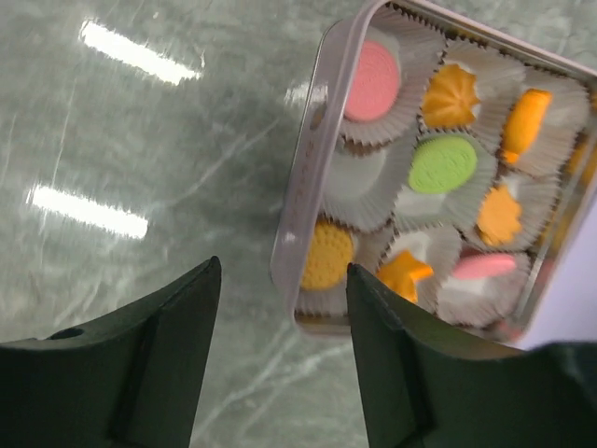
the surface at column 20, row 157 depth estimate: 19 cm
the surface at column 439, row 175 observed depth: 23 cm
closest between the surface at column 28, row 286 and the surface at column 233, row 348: the surface at column 28, row 286
